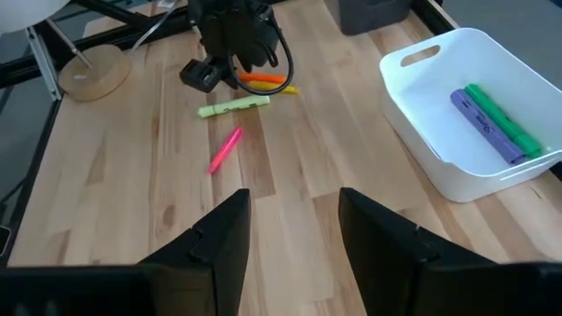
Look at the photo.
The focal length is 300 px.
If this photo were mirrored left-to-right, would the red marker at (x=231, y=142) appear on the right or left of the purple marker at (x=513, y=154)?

right

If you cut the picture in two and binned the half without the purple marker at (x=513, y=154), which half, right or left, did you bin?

left

